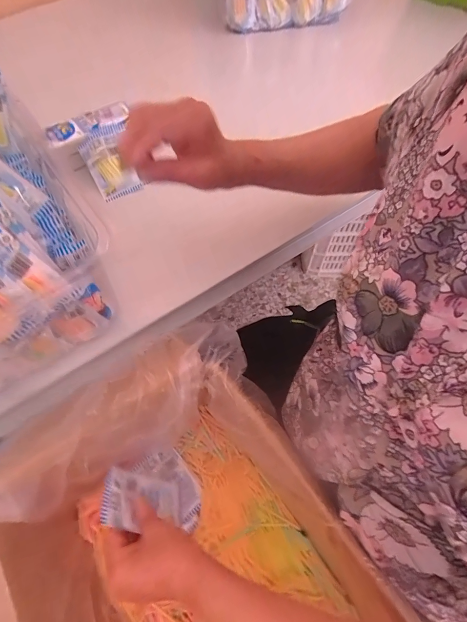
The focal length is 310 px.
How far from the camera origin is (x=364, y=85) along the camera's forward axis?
54.68 inches

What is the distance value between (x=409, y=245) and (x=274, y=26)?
84.9 centimetres

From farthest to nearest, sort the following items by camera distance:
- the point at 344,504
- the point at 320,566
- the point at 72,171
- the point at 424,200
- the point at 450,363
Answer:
the point at 72,171
the point at 320,566
the point at 344,504
the point at 424,200
the point at 450,363

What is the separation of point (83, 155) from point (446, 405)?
58.5 cm

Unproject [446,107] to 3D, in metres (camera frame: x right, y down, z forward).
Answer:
(0.144, -0.134, 0.245)

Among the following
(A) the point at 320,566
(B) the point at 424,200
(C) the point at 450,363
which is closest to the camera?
(C) the point at 450,363

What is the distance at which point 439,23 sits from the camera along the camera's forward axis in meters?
1.304

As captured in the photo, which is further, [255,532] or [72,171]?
[72,171]

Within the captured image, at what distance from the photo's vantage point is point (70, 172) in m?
0.508

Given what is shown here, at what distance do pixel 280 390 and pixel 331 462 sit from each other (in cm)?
19.6

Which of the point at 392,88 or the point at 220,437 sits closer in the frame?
the point at 220,437

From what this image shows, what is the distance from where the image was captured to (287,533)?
0.384 metres

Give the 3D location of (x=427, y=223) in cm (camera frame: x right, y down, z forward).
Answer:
(12.6, -5.2, 22.3)

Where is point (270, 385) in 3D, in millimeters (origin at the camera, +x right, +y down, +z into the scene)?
(56, 124, 477)

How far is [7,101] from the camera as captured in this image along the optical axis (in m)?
0.374

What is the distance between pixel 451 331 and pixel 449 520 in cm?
11.4

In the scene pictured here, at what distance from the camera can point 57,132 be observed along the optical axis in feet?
1.713

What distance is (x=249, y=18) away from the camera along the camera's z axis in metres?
0.810

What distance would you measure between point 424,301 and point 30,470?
0.362 m

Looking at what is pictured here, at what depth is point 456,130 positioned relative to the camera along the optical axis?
0.708ft

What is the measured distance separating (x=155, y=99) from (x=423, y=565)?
178.4 cm

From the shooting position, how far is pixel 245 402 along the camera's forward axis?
1.026 feet

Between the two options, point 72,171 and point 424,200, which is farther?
point 72,171
